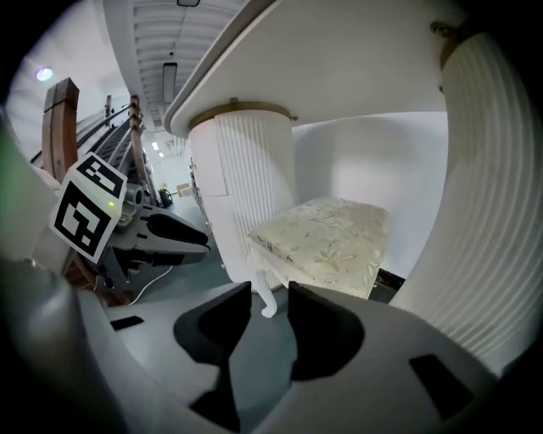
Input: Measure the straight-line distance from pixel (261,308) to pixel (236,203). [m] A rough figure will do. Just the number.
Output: 0.45
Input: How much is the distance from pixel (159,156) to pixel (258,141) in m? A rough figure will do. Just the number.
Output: 4.90
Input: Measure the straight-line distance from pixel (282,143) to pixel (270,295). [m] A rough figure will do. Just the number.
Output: 0.48
